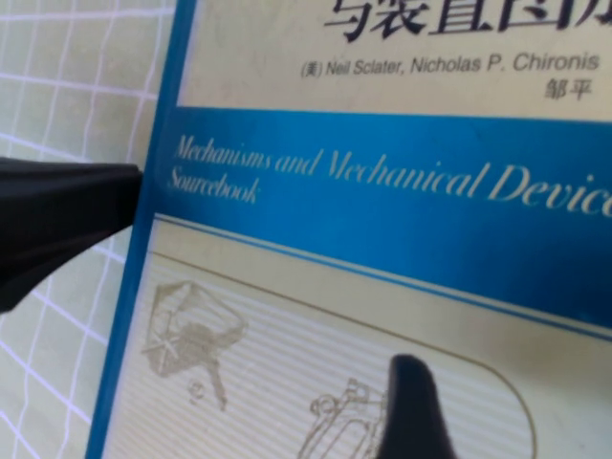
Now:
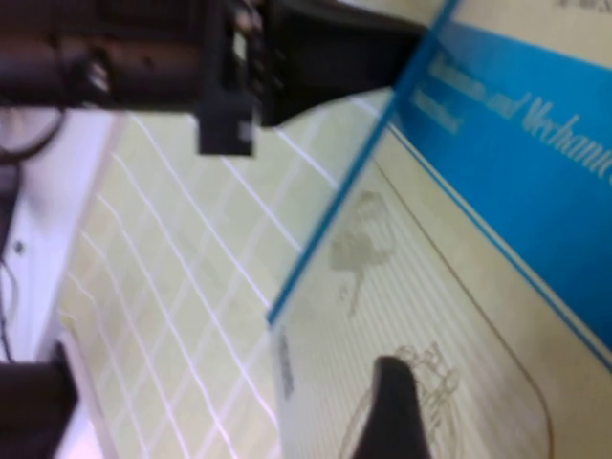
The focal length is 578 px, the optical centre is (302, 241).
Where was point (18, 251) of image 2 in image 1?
out of view
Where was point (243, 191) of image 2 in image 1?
[58, 317]
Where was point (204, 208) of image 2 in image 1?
[19, 351]
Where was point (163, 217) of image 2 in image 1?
out of view
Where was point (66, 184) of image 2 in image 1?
out of view
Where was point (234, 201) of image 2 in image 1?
[50, 331]
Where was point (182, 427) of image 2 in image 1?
out of view
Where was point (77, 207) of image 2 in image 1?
out of view
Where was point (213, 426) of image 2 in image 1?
out of view
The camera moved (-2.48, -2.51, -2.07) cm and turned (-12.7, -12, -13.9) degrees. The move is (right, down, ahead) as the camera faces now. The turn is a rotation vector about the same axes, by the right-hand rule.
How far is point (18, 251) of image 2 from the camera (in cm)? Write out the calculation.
Same point in image 1: out of view, so can't triangulate
Depth by eye ≈ 75.5 cm
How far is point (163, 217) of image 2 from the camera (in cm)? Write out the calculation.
Same point in image 1: out of view, so can't triangulate
Depth by eye ≈ 43.5 cm
